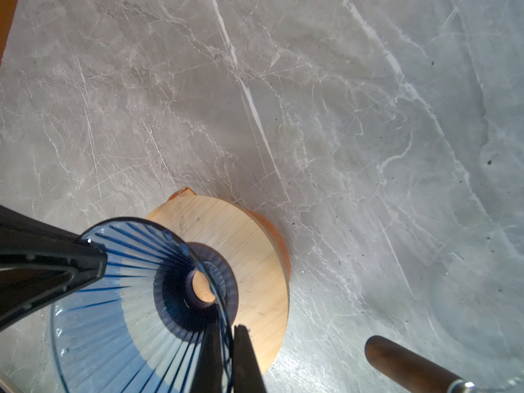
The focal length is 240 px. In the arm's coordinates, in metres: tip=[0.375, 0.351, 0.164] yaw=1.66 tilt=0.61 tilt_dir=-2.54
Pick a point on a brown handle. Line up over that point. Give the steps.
Brown handle: pixel (423, 378)
Where the gripper would land: (256, 297)
Gap right in the image ≈ 0.093 m
Gap up in the image ≈ -0.042 m
Image right, in the arm's axes = (cos(yaw), sin(yaw)) = (cos(1.66), sin(1.66)) = (-0.089, 0.996)
Image up, in the arm's axes = (-sin(yaw), cos(yaw)) = (-0.996, -0.089)
Move = gap right × image right + gap up × image up = 0.093 × (-0.089, 0.996) + (-0.042) × (-0.996, -0.089) = (0.034, 0.096) m
New position = tip + move = (0.375, 0.351) + (0.034, 0.096) = (0.409, 0.447) m
Length of the move = √(0.034² + 0.096²) = 0.102 m
Lined up before moving (within 0.02 m)? 0.102 ≥ 0.02, so no
